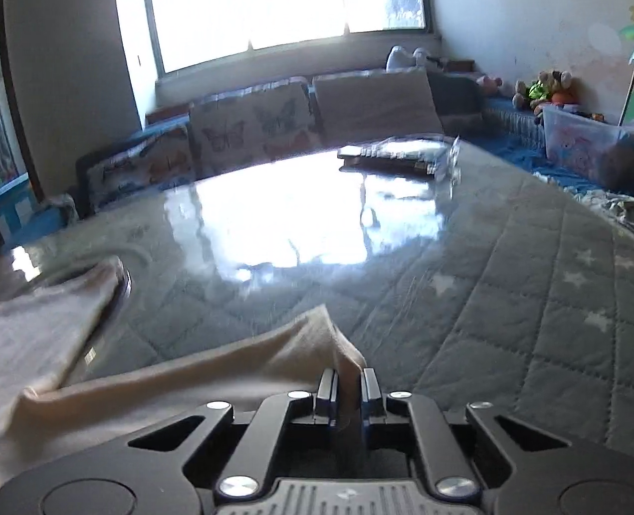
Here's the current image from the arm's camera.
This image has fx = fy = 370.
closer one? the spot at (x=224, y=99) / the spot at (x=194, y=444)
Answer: the spot at (x=194, y=444)
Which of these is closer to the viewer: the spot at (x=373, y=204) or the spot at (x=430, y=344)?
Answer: the spot at (x=430, y=344)
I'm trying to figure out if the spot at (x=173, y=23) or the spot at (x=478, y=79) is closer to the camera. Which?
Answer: the spot at (x=478, y=79)
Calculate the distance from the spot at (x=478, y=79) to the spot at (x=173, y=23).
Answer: roughly 84.5 inches
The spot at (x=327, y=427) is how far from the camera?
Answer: roughly 3.4 inches
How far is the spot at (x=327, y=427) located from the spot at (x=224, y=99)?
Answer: roughly 73.3 inches
